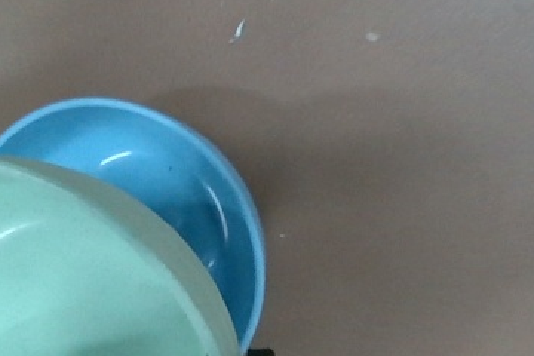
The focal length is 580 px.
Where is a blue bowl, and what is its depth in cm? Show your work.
Position in the image: (122, 143)
Opposite edges: (46, 106), (263, 274)
Span in the image = sqrt((263 - 46)**2 + (274 - 106)**2) = 274 px
Actual span ~ 10.5 cm
Depth = focal length * actual span / span in the image = 580 * 10.5 / 274 = 22.2 cm
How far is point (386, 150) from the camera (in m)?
0.24
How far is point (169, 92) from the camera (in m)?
0.26
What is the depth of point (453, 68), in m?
0.23
